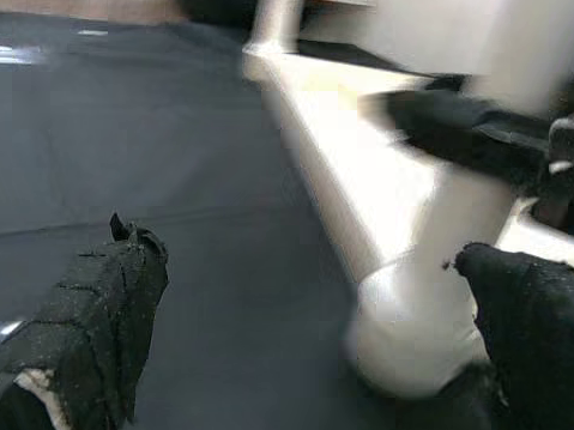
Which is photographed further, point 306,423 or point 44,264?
point 44,264

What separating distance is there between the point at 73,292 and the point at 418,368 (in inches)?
6.74

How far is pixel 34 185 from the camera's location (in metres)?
0.294

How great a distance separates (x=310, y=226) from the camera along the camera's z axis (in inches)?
12.77

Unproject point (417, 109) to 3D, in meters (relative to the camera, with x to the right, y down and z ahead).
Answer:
(0.045, -0.037, 0.168)

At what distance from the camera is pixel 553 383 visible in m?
0.077

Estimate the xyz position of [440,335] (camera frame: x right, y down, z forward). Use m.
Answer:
(0.063, 0.049, 0.203)

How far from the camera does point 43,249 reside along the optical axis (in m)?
0.247

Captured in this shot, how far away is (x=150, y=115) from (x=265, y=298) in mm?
244

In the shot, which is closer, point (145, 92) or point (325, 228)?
point (325, 228)

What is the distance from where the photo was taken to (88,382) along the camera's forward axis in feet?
0.226

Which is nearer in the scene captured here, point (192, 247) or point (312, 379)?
point (312, 379)

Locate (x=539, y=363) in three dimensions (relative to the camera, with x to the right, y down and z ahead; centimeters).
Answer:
(4.1, 2.4, 8.0)

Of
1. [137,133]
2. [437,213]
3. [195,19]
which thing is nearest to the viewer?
[437,213]

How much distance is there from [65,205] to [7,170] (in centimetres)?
5.2

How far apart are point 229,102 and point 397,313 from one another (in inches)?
13.74

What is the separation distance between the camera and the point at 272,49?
600mm

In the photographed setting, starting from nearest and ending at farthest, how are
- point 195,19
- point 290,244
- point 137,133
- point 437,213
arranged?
point 437,213
point 290,244
point 137,133
point 195,19

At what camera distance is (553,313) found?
77mm

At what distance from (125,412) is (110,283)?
23mm

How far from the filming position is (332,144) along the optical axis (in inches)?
16.36

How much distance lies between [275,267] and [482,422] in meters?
0.125

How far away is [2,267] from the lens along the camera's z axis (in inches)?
9.06
